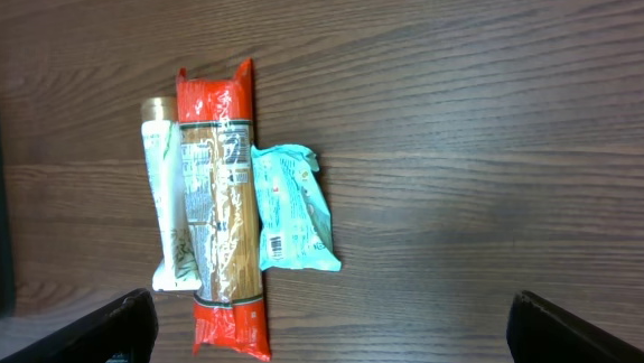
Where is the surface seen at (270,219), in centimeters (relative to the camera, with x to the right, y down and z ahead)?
(-5.1, 3.7, 36.4)

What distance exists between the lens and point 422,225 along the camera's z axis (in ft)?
1.119

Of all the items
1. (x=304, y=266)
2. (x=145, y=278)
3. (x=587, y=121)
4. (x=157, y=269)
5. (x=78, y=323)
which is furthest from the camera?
(x=145, y=278)

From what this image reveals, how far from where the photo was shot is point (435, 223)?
33.7cm

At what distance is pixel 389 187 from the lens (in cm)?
35.0

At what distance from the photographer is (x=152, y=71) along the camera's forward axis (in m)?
0.439

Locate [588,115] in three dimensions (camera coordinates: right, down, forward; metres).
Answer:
(0.223, -0.055, 0.296)

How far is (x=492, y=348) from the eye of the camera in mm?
323

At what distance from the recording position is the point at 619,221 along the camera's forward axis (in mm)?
290

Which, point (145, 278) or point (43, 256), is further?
point (43, 256)

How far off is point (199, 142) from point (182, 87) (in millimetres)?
60

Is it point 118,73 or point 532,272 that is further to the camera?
point 118,73

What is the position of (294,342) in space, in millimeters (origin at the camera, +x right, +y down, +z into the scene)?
(-29, 170, 386)

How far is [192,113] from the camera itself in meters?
0.369

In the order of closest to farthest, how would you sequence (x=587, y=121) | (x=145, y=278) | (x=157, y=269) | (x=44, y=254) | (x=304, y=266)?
(x=587, y=121) < (x=304, y=266) < (x=157, y=269) < (x=145, y=278) < (x=44, y=254)

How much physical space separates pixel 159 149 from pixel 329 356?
0.275 meters

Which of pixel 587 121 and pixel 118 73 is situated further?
pixel 118 73

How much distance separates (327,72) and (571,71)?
218 mm

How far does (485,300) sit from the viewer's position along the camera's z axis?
324 mm

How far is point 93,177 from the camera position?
47.2cm

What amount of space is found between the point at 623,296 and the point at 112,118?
0.566 m

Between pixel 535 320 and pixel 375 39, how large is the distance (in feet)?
1.049

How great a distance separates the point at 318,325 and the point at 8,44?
1.902ft
